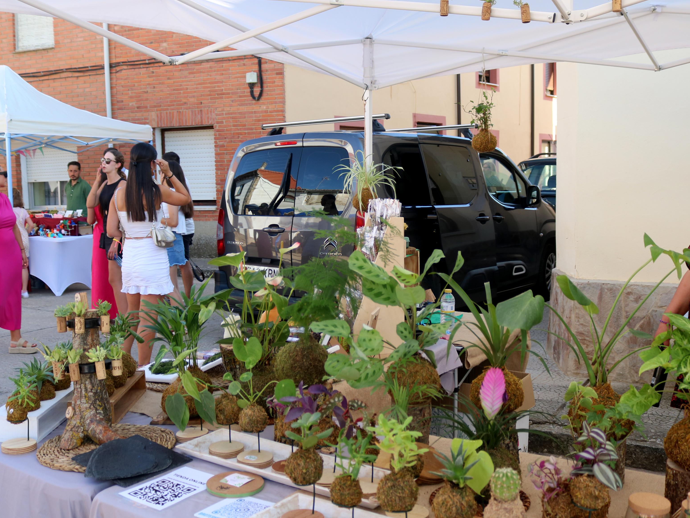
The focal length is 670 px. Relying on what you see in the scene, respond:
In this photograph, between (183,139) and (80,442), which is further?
(183,139)

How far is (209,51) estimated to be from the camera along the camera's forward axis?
12.3ft

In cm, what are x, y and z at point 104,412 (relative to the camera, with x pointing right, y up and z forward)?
(-70, -44, 195)

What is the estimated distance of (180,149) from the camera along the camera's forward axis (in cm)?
1234

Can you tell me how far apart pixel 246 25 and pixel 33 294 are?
6.40 m

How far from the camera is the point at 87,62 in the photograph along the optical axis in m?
12.8

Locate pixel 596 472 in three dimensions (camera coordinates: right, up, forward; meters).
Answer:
(0.49, -0.42, 1.31)

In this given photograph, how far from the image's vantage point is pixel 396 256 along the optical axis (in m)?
2.36

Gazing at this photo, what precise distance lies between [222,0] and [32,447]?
2.72 metres

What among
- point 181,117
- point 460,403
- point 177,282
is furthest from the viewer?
point 181,117

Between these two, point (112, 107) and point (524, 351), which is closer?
point (524, 351)

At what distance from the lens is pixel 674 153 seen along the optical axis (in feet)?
15.0

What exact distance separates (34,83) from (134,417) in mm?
13327

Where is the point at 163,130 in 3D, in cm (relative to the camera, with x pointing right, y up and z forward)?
(-338, 239, 1243)

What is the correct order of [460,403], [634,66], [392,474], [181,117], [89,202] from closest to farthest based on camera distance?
[392,474] < [460,403] < [634,66] < [89,202] < [181,117]

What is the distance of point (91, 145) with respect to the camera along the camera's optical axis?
10587 mm

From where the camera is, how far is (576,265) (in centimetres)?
499

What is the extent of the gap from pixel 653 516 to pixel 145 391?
1.73m

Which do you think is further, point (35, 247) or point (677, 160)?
point (35, 247)

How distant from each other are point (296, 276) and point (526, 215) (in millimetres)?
5472

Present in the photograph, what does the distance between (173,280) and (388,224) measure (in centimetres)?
427

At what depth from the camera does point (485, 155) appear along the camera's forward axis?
22.3ft

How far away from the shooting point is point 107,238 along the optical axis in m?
5.13
